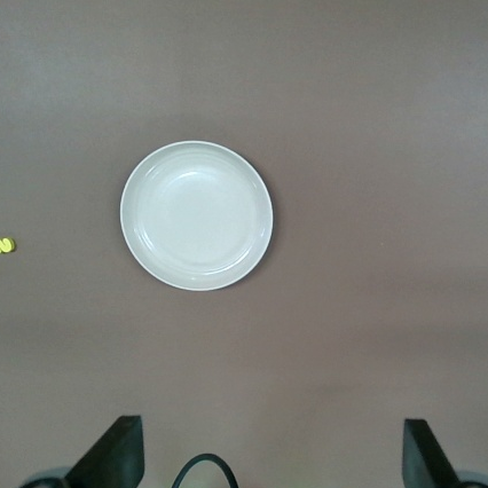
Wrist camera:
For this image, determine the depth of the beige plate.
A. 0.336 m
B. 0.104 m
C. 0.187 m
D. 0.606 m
D
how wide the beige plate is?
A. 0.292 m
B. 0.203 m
B
